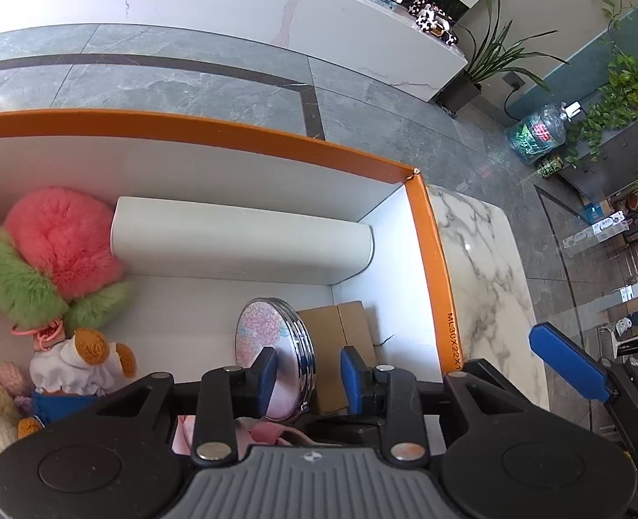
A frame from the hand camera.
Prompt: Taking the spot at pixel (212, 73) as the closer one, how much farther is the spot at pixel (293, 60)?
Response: The gap is 7.6 inches.

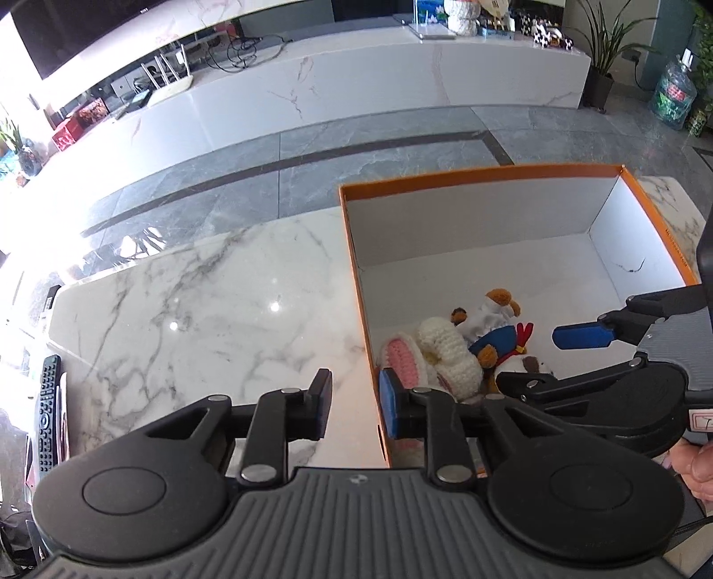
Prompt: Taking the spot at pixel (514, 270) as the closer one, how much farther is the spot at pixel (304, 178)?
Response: The gap is 27.9 inches.

